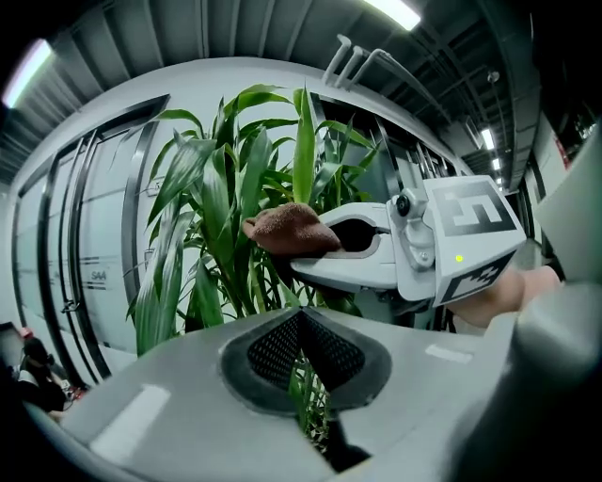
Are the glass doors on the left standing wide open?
No, the glass doors on the left are shut.
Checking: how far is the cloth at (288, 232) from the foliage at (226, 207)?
About 84 mm
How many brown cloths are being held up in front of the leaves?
There is one brown cloth.
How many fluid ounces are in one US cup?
Eight fluid ounces
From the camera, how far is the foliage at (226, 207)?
About 143 mm
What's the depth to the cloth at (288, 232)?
About 109 mm
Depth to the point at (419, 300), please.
About 81 mm
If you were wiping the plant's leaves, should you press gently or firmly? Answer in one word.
Gently
